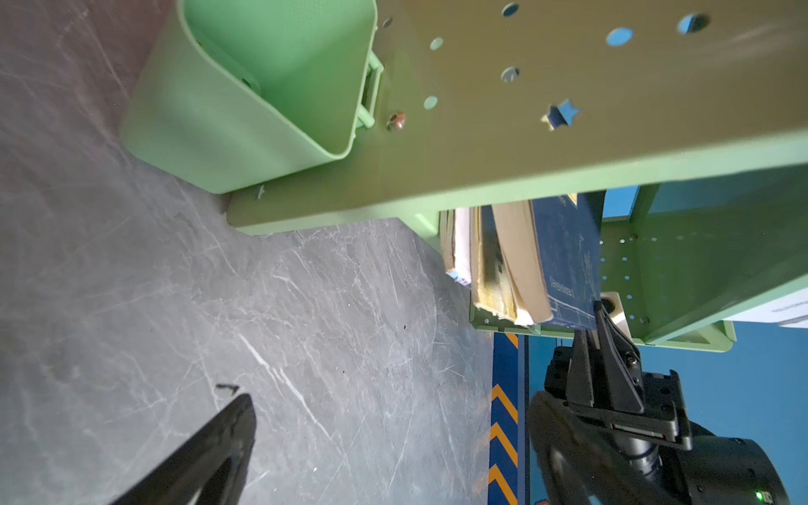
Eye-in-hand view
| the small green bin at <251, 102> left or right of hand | left |
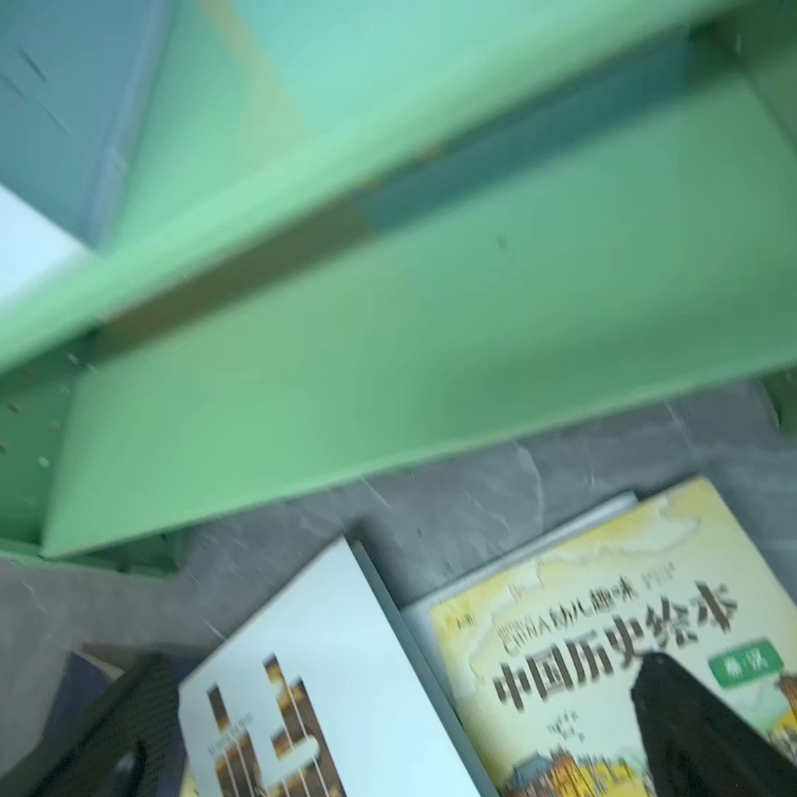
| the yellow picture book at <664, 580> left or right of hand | right |
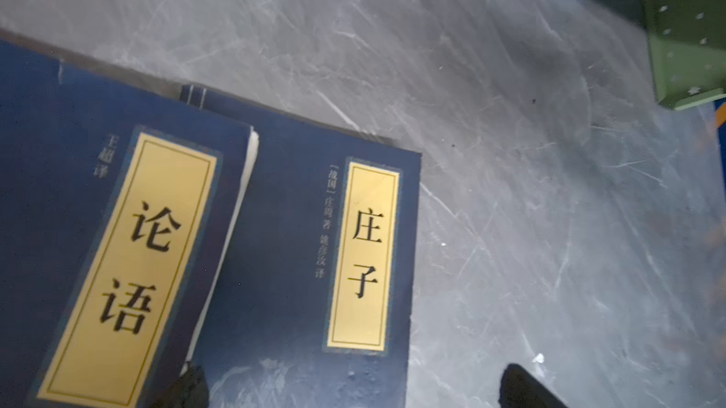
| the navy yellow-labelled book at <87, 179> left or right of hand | left |
